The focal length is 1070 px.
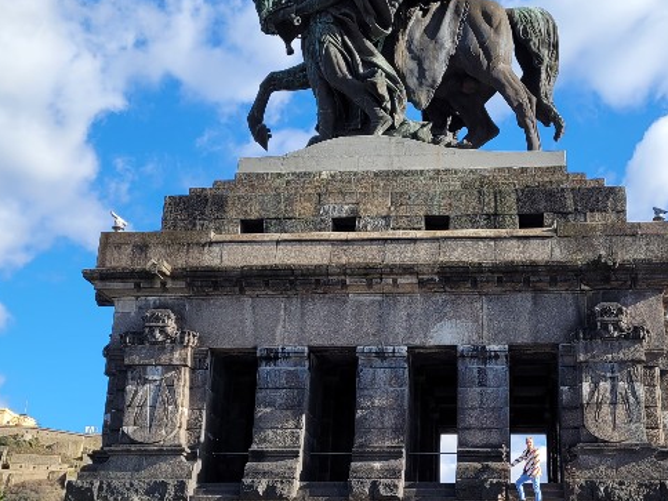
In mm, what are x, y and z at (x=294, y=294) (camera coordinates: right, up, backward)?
(-675, -760, -18437)

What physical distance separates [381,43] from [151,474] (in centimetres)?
1047

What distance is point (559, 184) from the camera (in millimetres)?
19312

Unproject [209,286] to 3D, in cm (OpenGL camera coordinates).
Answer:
(-217, -63, -1870)

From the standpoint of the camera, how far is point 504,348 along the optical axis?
57.2 ft

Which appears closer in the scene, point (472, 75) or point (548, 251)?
point (548, 251)

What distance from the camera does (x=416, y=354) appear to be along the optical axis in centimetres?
1804

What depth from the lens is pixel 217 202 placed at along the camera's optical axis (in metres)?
20.2

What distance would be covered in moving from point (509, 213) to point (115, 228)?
7195 mm

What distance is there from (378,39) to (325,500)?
1027 centimetres

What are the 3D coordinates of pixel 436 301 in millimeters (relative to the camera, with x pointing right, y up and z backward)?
(1729, -858, -17957)

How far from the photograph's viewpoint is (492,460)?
16735 mm

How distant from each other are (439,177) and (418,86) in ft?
11.8

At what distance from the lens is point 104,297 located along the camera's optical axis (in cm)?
1952

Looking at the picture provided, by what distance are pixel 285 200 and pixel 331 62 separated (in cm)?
362

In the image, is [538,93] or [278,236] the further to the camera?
[538,93]

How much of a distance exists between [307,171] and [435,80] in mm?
4058

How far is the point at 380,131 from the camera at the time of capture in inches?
844

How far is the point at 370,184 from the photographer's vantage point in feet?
65.6

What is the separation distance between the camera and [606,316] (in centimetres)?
1698

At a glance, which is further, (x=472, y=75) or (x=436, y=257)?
(x=472, y=75)
